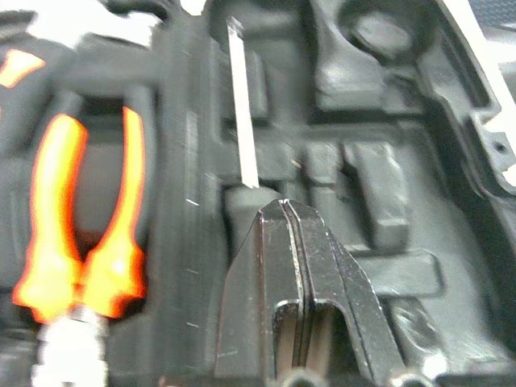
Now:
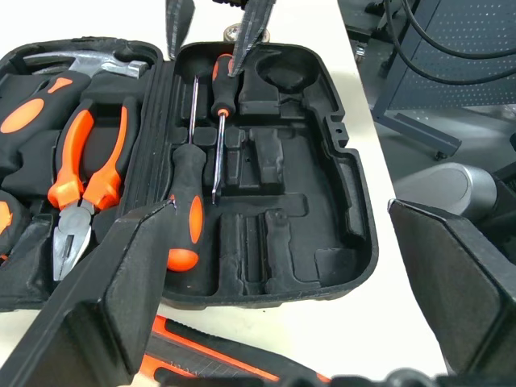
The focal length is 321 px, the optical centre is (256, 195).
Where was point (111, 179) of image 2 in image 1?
[126, 262]
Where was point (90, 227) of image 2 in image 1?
[103, 365]
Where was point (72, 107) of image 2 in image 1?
[43, 105]
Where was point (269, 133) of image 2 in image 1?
[380, 153]
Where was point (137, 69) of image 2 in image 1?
[147, 32]
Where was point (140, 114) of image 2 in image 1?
[161, 123]
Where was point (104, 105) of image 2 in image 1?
[97, 98]
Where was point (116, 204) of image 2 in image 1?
[139, 301]
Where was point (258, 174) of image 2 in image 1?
[367, 228]
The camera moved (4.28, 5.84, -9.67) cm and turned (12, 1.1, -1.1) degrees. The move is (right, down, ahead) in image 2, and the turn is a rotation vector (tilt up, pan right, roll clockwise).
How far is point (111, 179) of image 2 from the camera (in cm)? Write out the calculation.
In image 1: (126, 262)
Lens distortion: small
With the camera's turn undone = (126, 262) rotated by (-12, -1.1, 1.1) degrees = (107, 335)
Parallax in y = 335 - 179 = 156 px
Pixels from centre = 335 - 195 = 140 px
Depth = (focal length × move down - pixels from centre × move ahead) / parallax = (321 × 5.84 - 140 × (-9.67)) / 156 = (1874.64 - (-1353.8)) / 156 = 3228.44 / 156 = 20.7 cm
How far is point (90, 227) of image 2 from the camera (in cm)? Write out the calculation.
In image 1: (103, 365)
Lens distortion: small
With the camera's turn undone = (103, 365) rotated by (-12, -1.1, 1.1) degrees = (67, 462)
Parallax in y = 462 - 227 = 235 px
Pixels from centre = 462 - 195 = 267 px
Depth = (focal length × move down - pixels from centre × move ahead) / parallax = (321 × 5.84 - 267 × (-9.67)) / 235 = (1874.64 - (-2581.89)) / 235 = 4456.53 / 235 = 19.0 cm
